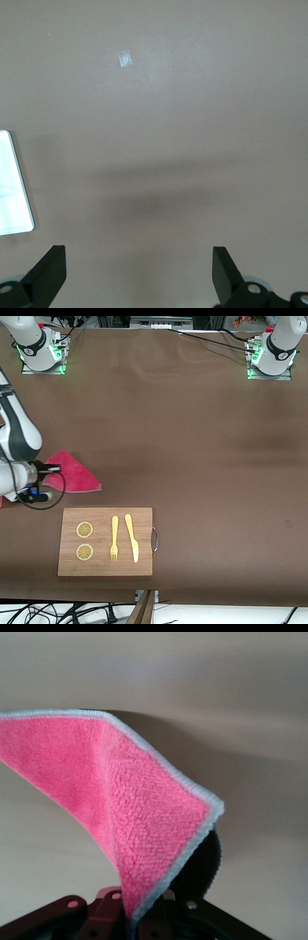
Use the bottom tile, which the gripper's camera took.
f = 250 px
**is the cloth at 124,798 behind the spot at pixel 41,718 depth-wise
Reply YES or NO.**
NO

**Estimate depth: the spot at pixel 304,728. Answer in inches. Roughly is fine. Number only.**
6

**Please estimate how far the cloth at 124,798 lies from the spot at pixel 258,802. Answer in inches. Roughly is fine. Number only.**
5

**distance from camera to the spot at pixel 82,671? Answer in inches. Roughly is fine. Number only.**
7

